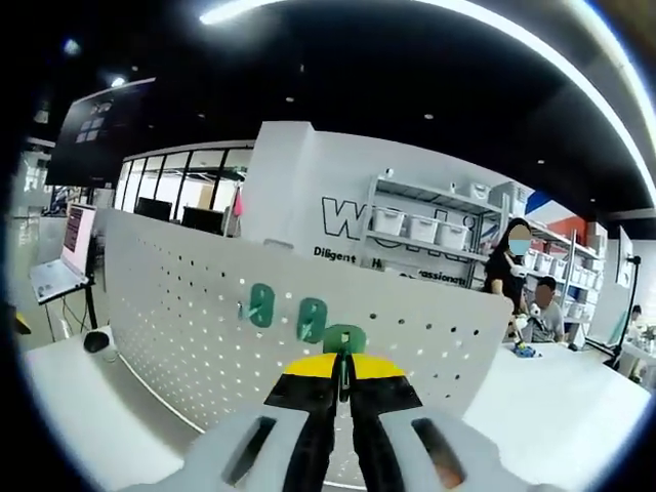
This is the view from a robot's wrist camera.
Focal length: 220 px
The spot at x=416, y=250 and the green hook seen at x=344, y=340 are 2.55 m apart.
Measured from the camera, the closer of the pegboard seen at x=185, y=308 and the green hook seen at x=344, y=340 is the green hook.
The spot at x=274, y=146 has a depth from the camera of 2.56 m.
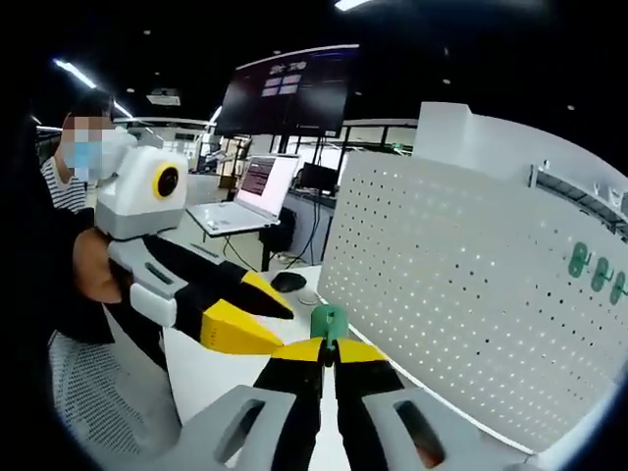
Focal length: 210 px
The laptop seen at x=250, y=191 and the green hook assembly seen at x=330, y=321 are 0.79 m apart.
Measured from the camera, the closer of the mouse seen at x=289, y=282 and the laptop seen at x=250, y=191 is the mouse.
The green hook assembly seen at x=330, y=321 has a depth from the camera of 0.13 m.
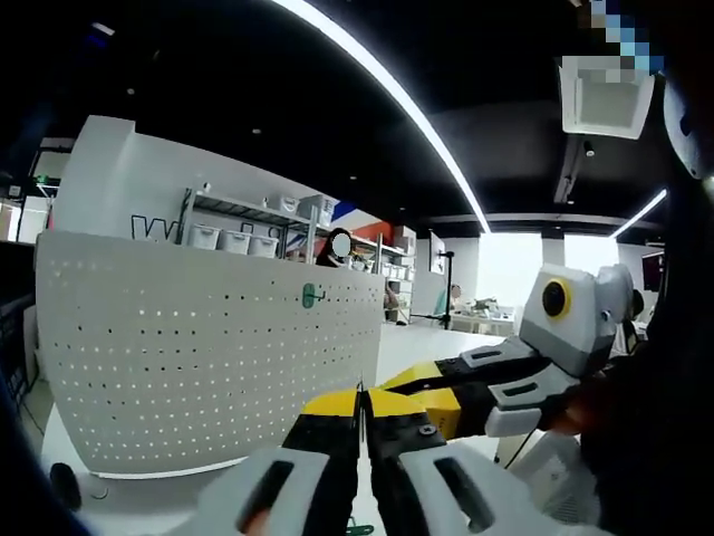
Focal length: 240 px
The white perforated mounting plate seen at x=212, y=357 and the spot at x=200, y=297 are 0.09 m apart.
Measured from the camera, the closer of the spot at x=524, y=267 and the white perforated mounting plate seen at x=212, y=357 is the white perforated mounting plate seen at x=212, y=357.
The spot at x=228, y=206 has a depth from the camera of 2.14 m.
